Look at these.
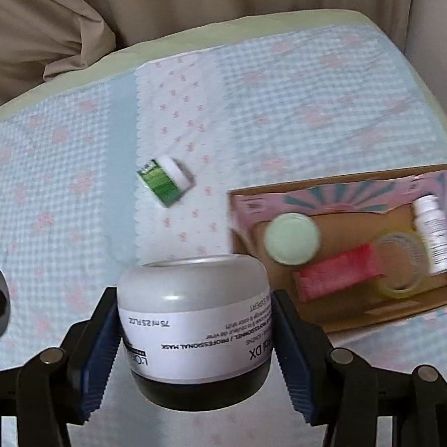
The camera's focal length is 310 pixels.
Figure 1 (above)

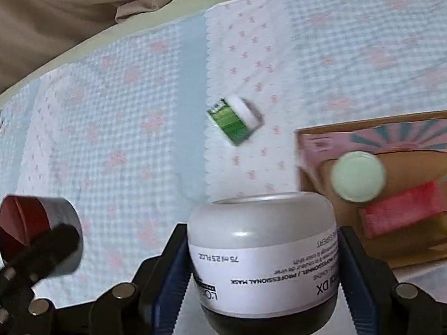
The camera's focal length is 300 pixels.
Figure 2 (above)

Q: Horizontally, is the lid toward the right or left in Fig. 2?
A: right
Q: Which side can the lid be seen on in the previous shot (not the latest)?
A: right
